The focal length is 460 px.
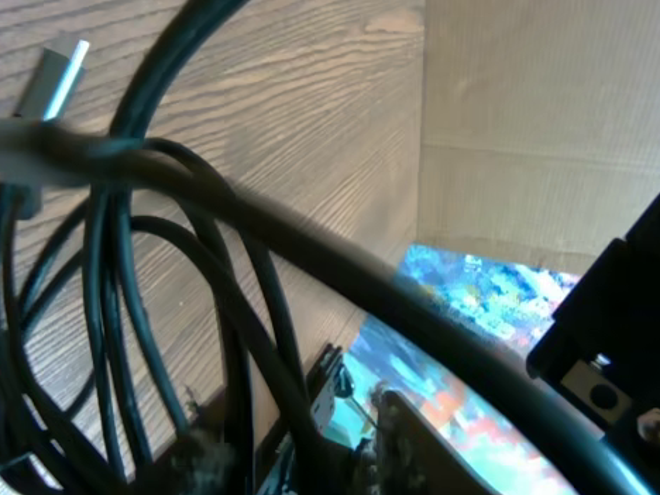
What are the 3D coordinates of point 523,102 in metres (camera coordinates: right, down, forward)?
(0.310, -0.233, 0.740)

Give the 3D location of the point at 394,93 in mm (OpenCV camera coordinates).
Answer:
(91, -218, 652)

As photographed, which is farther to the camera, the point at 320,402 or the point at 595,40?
the point at 595,40

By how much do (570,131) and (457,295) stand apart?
0.418m

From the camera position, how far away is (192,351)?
0.348 m

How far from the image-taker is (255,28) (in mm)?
348

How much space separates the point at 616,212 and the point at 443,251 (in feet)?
1.069

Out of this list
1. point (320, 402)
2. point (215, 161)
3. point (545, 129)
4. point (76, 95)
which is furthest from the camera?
point (545, 129)

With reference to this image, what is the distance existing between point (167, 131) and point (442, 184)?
2.151 feet

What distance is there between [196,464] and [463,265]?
97.0cm

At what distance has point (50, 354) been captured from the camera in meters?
0.240

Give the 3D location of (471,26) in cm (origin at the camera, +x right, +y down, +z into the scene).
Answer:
(22.0, -34.5, 71.5)

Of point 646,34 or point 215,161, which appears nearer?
point 215,161

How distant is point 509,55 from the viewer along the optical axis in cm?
71.4

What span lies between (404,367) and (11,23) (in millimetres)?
1126

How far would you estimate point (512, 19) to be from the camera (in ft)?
2.260

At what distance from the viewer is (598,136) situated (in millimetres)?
720

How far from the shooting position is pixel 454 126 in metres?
0.800

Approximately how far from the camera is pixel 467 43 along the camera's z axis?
728 mm

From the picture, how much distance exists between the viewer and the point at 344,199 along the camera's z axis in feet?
1.839

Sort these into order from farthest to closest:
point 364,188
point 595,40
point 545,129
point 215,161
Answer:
1. point 545,129
2. point 595,40
3. point 364,188
4. point 215,161

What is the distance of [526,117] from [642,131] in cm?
16.4

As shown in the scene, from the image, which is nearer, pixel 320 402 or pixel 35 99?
pixel 35 99
